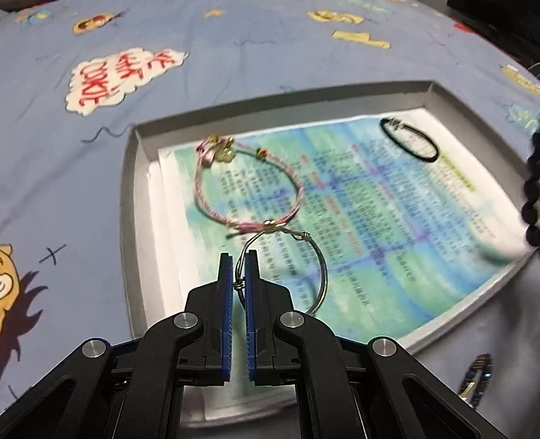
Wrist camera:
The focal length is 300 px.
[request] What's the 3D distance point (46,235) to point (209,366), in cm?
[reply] 16.2
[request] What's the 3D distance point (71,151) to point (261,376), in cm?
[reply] 23.3
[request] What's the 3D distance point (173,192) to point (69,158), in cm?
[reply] 10.2
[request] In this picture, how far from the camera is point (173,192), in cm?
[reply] 19.3
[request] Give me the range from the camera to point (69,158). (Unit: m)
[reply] 0.199
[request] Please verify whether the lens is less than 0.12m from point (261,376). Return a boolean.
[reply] True
